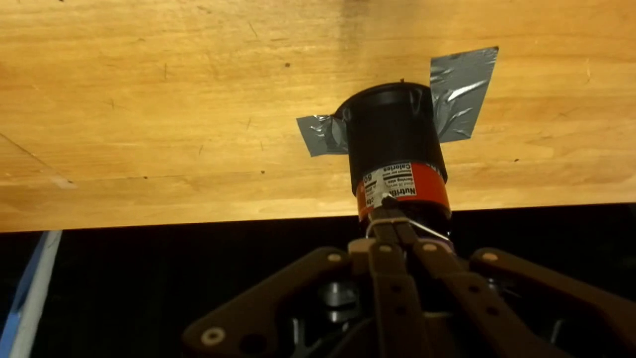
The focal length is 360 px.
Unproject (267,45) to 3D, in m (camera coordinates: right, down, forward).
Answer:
(-0.037, -0.095, 0.257)

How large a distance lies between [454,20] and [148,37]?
20.7cm

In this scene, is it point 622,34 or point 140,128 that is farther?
point 140,128

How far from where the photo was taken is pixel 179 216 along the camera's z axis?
0.51 meters

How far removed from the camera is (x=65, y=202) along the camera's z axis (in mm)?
458

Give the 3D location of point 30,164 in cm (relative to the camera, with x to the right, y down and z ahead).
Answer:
(-30.3, -1.7, 38.1)

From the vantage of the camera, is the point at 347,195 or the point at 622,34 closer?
the point at 622,34

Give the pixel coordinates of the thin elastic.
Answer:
(428, 229)

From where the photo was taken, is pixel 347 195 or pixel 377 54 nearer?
pixel 377 54

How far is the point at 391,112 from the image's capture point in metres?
0.30

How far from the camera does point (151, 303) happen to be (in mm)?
664

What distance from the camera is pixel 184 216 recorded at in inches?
20.08

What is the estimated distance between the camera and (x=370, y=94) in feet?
0.99

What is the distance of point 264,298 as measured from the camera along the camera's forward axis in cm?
9.9

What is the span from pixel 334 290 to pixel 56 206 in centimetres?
48.5

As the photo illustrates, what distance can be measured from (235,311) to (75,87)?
0.28 metres

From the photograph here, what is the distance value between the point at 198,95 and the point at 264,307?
0.24 meters

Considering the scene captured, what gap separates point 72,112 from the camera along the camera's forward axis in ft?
1.02
